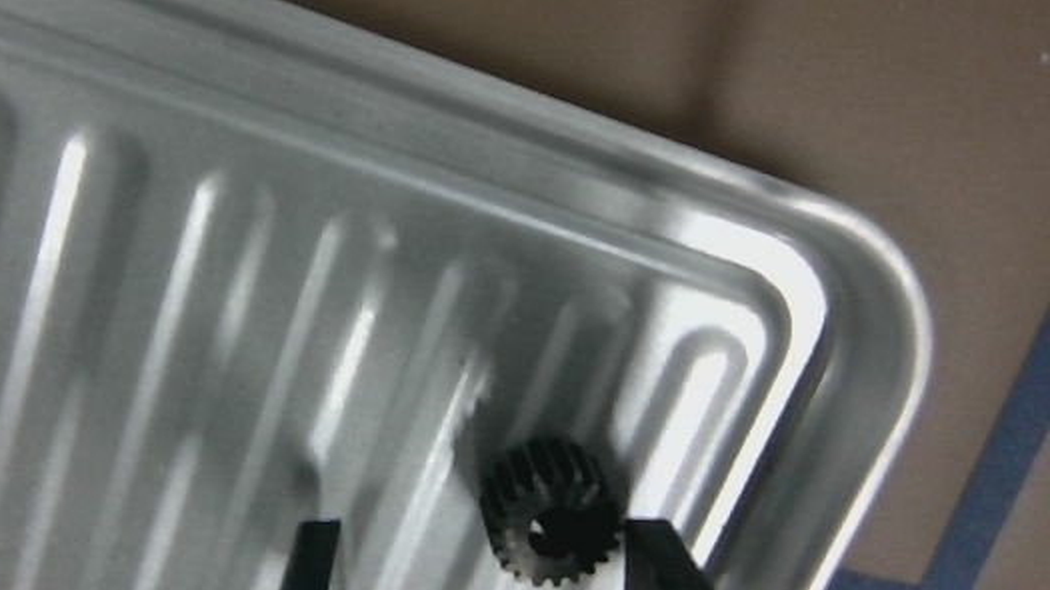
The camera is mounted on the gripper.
Ignore everything else; how wide is the small dark toothed bearing gear, in cm? Reply in plain English.
Looks like 2.0 centimetres.
If I drew a straight line from the ribbed silver tray at [163, 267] to the small dark toothed bearing gear at [551, 509], how long would it be, in cm? Reply in plain English.
About 7.1 centimetres, straight-line.
